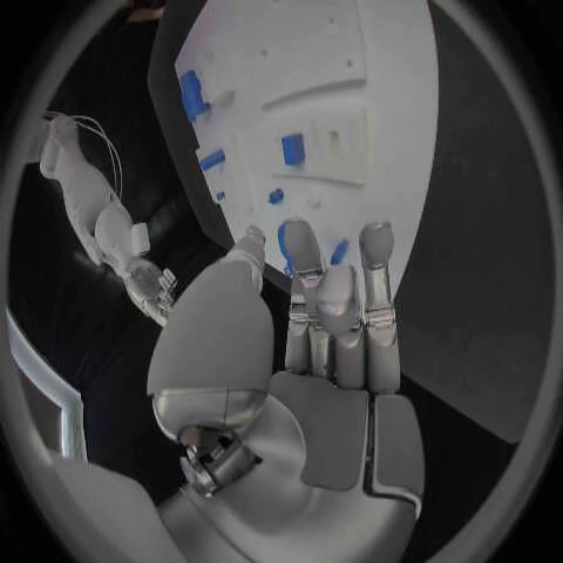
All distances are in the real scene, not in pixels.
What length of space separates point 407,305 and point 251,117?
257 millimetres

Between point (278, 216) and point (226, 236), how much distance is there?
28.9cm

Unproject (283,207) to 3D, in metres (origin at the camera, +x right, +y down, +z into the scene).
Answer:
(-0.001, -0.081, 0.208)

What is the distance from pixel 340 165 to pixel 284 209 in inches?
4.10

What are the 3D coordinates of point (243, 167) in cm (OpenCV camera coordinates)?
(-6.2, -13.8, 21.2)

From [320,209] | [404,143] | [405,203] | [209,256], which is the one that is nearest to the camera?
[404,143]

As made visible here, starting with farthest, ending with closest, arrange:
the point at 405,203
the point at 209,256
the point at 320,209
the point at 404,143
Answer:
1. the point at 209,256
2. the point at 320,209
3. the point at 405,203
4. the point at 404,143

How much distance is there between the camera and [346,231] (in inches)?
6.30

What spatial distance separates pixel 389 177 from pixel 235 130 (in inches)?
7.97

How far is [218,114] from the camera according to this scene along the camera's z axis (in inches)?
7.03

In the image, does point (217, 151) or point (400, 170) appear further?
point (217, 151)

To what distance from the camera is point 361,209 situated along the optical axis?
13.4 cm

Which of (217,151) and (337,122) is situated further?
(217,151)

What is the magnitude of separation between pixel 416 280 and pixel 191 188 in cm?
63.1

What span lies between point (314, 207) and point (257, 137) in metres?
0.101

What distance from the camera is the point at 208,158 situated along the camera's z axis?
0.193m

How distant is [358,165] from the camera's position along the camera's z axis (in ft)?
0.350

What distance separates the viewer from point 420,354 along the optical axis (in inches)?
6.55

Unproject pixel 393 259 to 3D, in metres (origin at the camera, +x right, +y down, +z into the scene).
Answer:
(0.109, -0.017, 0.136)

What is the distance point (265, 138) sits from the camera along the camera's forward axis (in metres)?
0.156

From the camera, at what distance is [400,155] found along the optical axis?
0.275 feet

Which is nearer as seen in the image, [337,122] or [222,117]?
[337,122]

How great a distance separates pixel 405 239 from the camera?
117 millimetres
